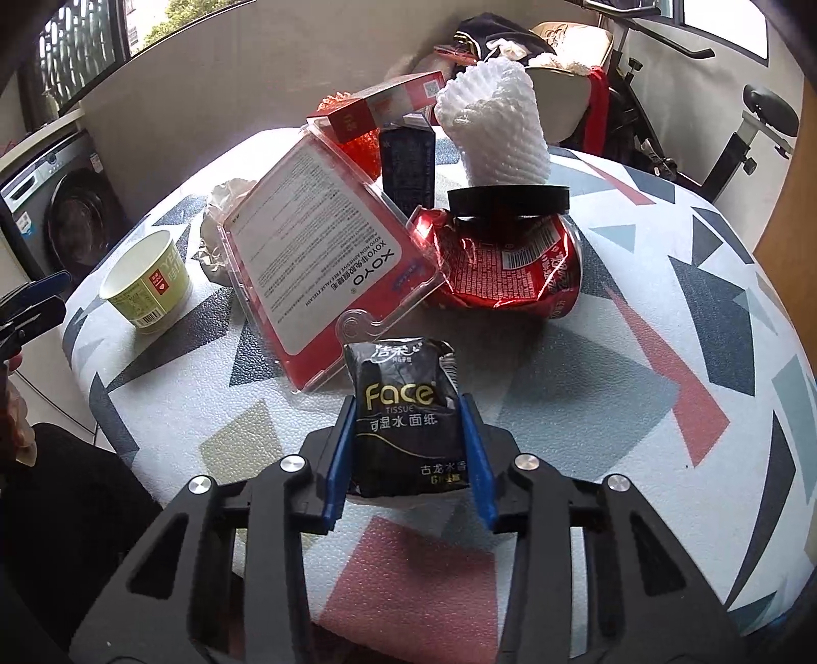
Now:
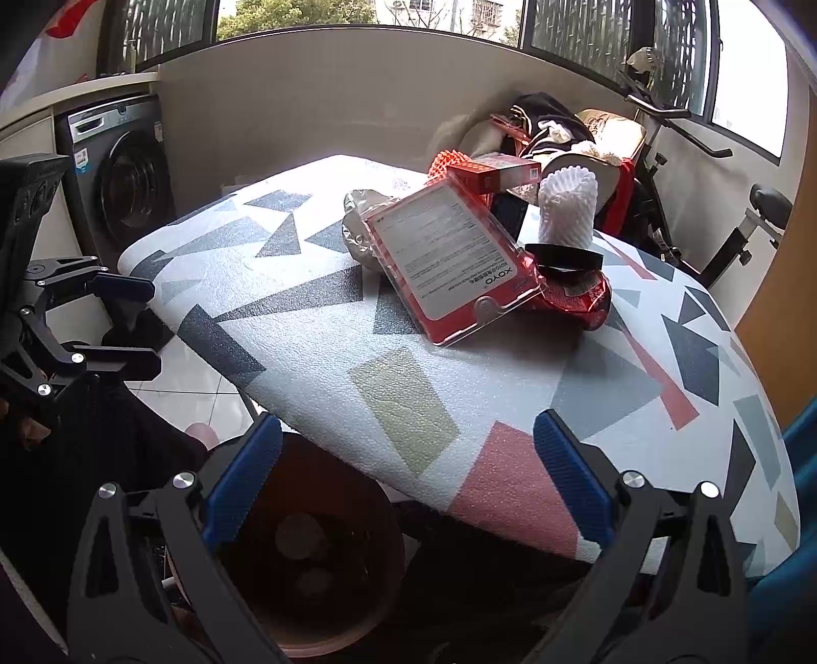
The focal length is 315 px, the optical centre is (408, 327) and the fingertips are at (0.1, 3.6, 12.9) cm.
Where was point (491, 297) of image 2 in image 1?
[361, 309]
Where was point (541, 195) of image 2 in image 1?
[440, 116]
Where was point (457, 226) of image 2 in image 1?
[315, 201]
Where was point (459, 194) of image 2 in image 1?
[321, 152]
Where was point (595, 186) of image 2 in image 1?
[523, 82]
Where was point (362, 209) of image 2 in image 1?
[223, 209]
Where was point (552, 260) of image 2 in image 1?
[480, 212]
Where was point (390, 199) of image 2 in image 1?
[252, 185]
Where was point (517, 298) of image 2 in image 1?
[403, 300]
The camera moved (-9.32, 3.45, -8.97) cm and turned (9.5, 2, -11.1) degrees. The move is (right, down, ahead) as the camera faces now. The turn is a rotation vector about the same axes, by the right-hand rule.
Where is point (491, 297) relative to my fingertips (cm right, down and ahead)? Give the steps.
In image 1: (361, 309)
Lens distortion: small
Corrected for the turn = (361, 309) rotated by (-9.5, -2, 11.1) degrees = (349, 351)
Shift in x = 349 − 491 = -142 px
Pixels from centre = 349 − 408 = -59 px
Depth = (focal length × move right − pixels from centre × move ahead) / shift = (315 × (-9.32) − (-59) × (-8.97)) / (-142) = (-2935.8 − 529.23) / (-142) = -3465.03 / (-142) = 24.4 cm
Right of the camera ≈ 6.6 cm
Down from the camera ≈ -2.4 cm
From the fingertips = (right, down, depth) − fingertips = (6.6, -2.4, 24.4) − (0.1, 3.6, 12.9) = (6.5, -6.0, 11.5) cm
Would the fingertips close on that exact spot? no
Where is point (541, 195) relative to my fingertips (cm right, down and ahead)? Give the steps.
In image 1: (440, 116)
Lens distortion: too large to triangulate
Depth by eye ≈ 26.3 cm
Right of the camera ≈ 12.7 cm
Down from the camera ≈ -12.6 cm
From the fingertips = (right, down, depth) − fingertips = (12.7, -12.6, 26.3) − (0.1, 3.6, 12.9) = (12.6, -16.2, 13.4) cm
Would the fingertips close on that exact spot? no
